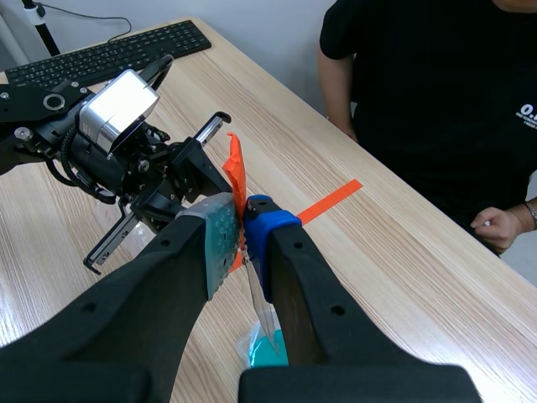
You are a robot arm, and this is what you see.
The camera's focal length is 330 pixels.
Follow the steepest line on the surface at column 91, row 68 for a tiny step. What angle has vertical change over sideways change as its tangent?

2°

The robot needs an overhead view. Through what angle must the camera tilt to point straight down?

35°

